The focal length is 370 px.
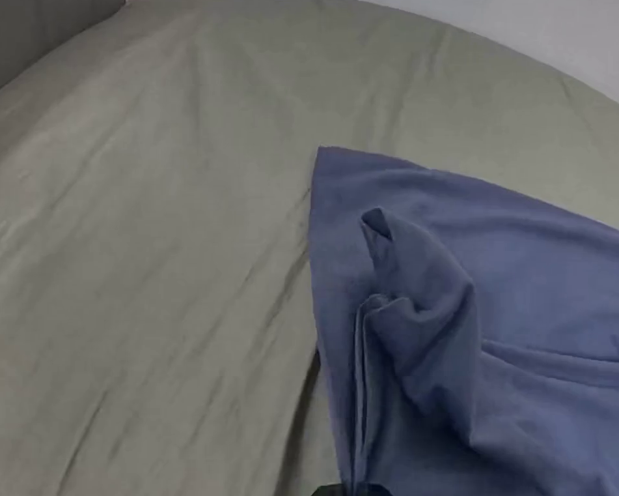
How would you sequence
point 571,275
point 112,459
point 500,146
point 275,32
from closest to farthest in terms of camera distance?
point 112,459, point 571,275, point 500,146, point 275,32

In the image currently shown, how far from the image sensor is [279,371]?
0.187 meters

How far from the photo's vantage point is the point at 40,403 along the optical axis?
160 mm

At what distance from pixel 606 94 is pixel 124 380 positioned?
1.185 m

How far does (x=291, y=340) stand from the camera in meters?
0.200

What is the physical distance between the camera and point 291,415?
0.172 metres

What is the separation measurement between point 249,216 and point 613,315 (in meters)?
0.307

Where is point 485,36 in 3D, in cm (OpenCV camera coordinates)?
(39.6, -53.9, 75.7)

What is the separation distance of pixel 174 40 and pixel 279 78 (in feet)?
0.730

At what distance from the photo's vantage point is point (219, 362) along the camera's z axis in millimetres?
187

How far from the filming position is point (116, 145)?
308 mm

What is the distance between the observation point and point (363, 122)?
356 mm

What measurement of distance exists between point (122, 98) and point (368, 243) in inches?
12.72

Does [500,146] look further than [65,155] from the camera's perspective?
Yes

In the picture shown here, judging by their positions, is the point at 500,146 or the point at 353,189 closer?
the point at 353,189

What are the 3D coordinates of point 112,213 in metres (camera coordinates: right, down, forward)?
(-0.144, -0.031, 0.253)

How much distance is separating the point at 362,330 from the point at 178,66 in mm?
403

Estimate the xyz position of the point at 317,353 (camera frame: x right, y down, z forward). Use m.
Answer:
(0.004, 0.057, 0.195)

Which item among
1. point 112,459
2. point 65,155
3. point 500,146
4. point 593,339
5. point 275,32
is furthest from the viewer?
point 275,32

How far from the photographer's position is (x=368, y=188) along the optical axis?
284mm

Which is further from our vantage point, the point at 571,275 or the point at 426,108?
the point at 426,108

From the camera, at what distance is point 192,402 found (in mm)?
172

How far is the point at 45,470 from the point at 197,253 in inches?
6.18
